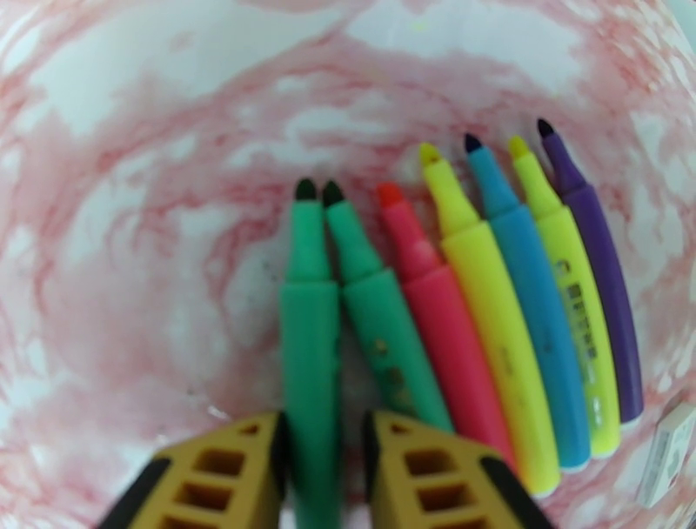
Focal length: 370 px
**Question:** If the green pen at (378, 309) started tipping sideways toward the blue pen at (511, 221), which side of the green pen at (378, 309), right or left as the camera sees it, would need a brace?
**Answer:** right

**Question:** To set a cup at the far right of the pair in the image, next to which object should it go, the green pen at (378, 309) or the blue pen at (511, 221)?
**Answer:** the blue pen

**Question:** If a waterline drawn on the image rose steadily from its bottom edge, which of the blue pen at (511, 221) or the green pen at (378, 309) would it reach last?
**Answer:** the blue pen

